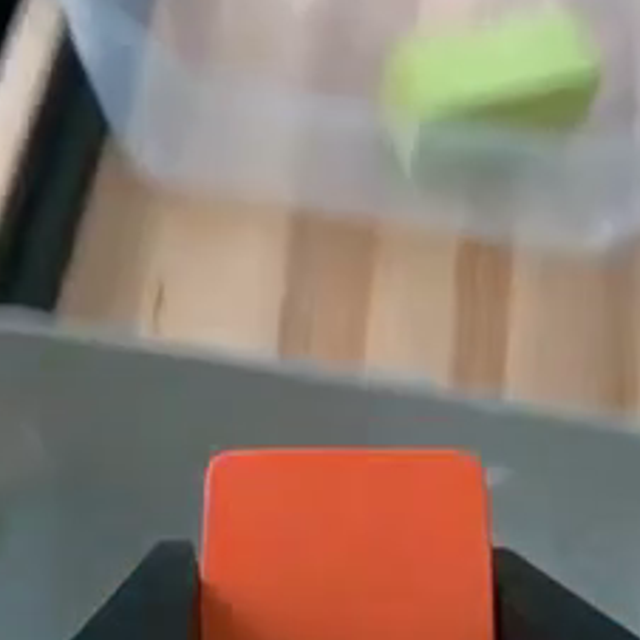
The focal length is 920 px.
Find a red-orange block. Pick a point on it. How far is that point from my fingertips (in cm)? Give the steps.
Where the fingertips would meet: at (368, 602), depth ≈ 11.0 cm
Red-orange block: at (344, 528), depth ≈ 9.6 cm
Ahead = object depth − fingertip depth = 9.6 − 11.0 = -1.4 cm
Right of the fingertips ≈ -0.4 cm
Down from the fingertips ≈ -1.0 cm
Straight-line distance = √(ahead² + right² + down²) = √((-1.4)² + (-0.4)² + (-1.0)²) = 1.8 cm
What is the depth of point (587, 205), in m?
0.279
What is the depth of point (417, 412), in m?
0.196
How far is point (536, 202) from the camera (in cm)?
27.8
